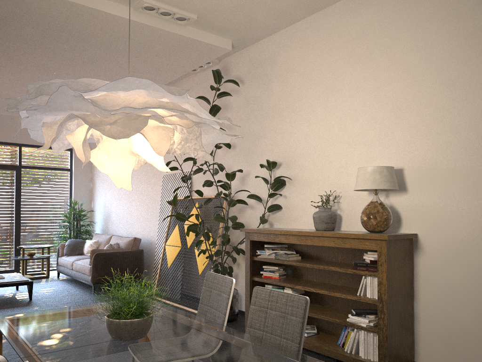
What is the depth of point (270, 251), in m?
4.775
